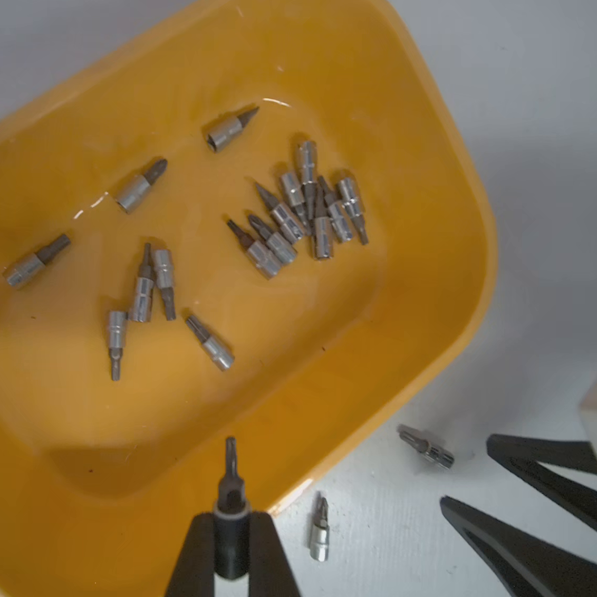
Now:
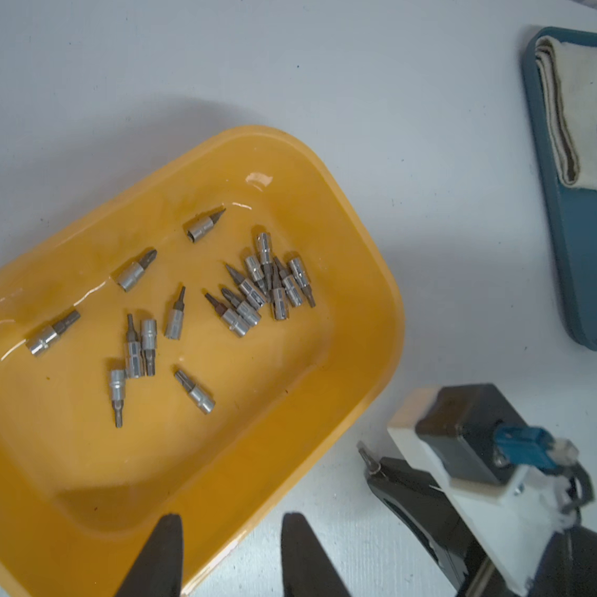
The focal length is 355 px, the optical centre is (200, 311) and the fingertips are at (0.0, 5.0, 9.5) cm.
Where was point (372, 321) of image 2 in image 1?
[445, 264]
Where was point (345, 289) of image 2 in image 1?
[410, 222]
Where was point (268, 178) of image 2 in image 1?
[317, 61]
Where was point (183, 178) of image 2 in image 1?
[202, 48]
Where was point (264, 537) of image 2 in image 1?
[288, 516]
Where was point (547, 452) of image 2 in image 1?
out of view
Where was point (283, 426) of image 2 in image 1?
[319, 393]
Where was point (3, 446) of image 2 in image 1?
out of view
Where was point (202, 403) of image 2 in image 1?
[218, 357]
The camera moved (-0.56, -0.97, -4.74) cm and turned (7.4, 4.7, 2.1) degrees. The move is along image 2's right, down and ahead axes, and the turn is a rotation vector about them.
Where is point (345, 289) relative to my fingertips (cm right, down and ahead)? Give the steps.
Same point in image 1: (410, 222)
Lens distortion: small, but non-square pixels can throw off triangulation
Depth: about 24.6 cm
Right of the camera = (x - centre x) * depth / focal length = (345 - 200) * 24.6 / 355 = 10.0 cm
Down from the camera = (y - centre y) * depth / focal length = (289 - 311) * 24.6 / 355 = -1.5 cm
Offset = (right, down, depth) - fingertips = (10.0, -1.5, 24.6) - (0.0, 5.0, 9.5) = (10.0, -6.5, 15.1) cm
If I closed now, would that point be between the fingertips? no
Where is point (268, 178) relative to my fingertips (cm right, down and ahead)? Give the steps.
Same point in image 1: (317, 61)
Lens distortion: small
With the camera's turn undone = (317, 61) rotated by (-7.4, -4.7, -2.1) degrees = (270, 125)
Disparity in y = 125 - 178 = -53 px
Pixels from centre = 125 - 311 = -186 px
Depth = (focal length * move down - pixels from centre * move ahead) / disparity = (355 * (-0.97) - (-186) * (-4.74)) / (-53) = (-344.35 - 881.64) / (-53) = -1225.99 / (-53) = 23.1 cm
Right of the camera: about 4.4 cm
Down from the camera: about -8.1 cm
Offset = (right, down, depth) - fingertips = (4.4, -8.1, 23.1) - (0.0, 5.0, 9.5) = (4.4, -13.1, 13.6) cm
If I closed now, would that point be between the fingertips? no
